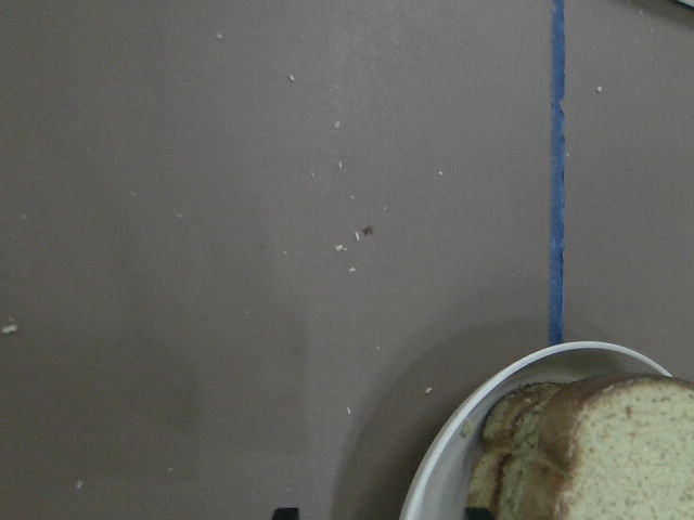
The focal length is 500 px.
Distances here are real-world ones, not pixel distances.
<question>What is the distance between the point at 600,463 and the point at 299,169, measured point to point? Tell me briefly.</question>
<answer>Estimated: 16.6 centimetres.</answer>
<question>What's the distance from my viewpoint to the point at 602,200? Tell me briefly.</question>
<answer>About 28.6 centimetres.</answer>
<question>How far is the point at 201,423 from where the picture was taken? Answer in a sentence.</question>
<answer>The depth is 19.3 centimetres.</answer>
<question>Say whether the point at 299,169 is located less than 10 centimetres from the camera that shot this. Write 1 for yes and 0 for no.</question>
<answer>0</answer>
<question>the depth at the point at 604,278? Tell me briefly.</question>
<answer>28.0 centimetres.</answer>
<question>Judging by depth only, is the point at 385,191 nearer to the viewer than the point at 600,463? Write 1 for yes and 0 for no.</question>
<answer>0</answer>
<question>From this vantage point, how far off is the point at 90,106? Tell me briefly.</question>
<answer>Estimated at 19.1 centimetres.</answer>
